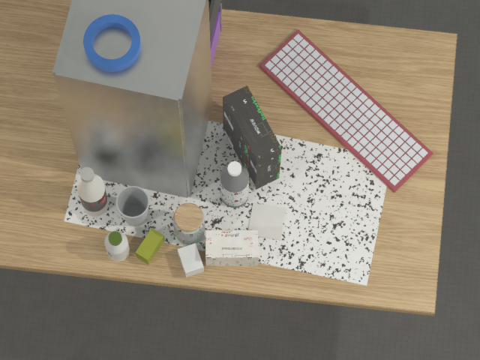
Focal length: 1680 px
Of the two, pixel (195, 46) and pixel (316, 281), the one nearest the camera is pixel (195, 46).
The distance from the keyboard located at (346, 111) to pixel (144, 31) is 0.8m.
The real-world distance between pixel (195, 46) and the box located at (251, 137) is approximately 0.4m.
The depth of the box located at (251, 137) is 3.6m.
Seen from the camera, pixel (203, 120) lies at a depth of 3.7m.
Relative to the camera, the keyboard located at (346, 111) sits at a depth of 3.9m.
The range from the camera to pixel (296, 41) is 3.9m.
Of pixel (144, 31) and pixel (41, 358), the one with the larger depth is pixel (41, 358).
